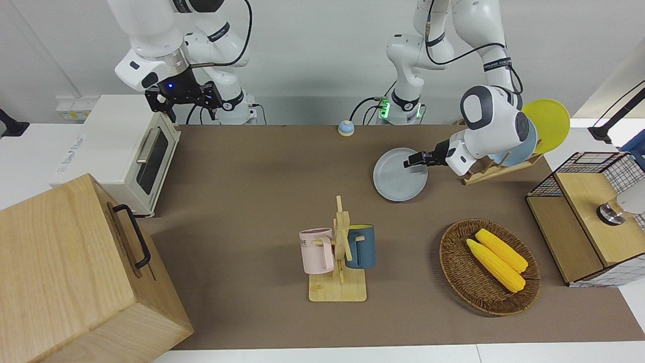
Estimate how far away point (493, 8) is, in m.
0.755
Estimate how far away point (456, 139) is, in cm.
84.5
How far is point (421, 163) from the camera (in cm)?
95.0
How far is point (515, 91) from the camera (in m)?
0.827
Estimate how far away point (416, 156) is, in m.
0.925
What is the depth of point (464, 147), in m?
0.822
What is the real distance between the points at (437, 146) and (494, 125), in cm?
17.7
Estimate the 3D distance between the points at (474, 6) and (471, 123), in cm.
28.2
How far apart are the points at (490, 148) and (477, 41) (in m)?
0.289
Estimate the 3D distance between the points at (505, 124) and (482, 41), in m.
0.242
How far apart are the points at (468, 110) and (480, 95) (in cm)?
4.6
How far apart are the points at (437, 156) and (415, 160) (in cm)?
6.2
